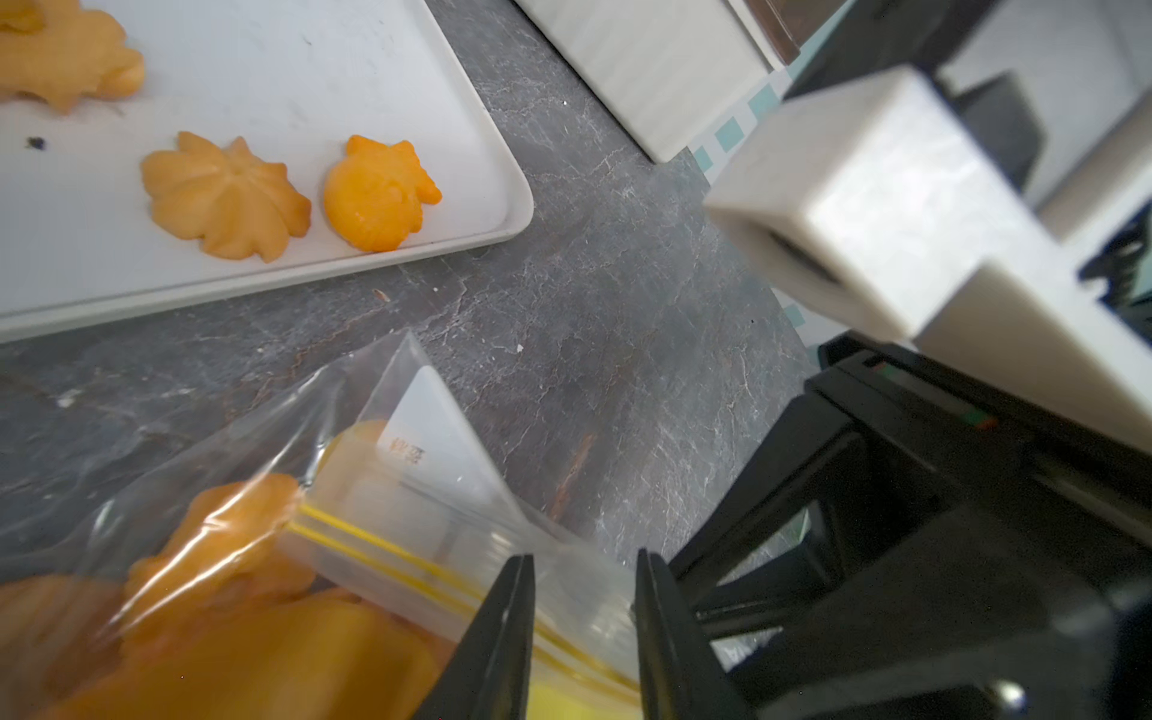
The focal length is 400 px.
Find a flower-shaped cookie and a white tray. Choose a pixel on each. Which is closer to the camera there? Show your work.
Flower-shaped cookie: pixel (225, 198), depth ≈ 12.7 cm
White tray: pixel (290, 73), depth ≈ 17.1 cm
Depths: 12.7 < 17.1
Closer to the camera: flower-shaped cookie
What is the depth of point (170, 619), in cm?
9.3
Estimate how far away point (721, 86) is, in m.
0.341
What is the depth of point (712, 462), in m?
0.271
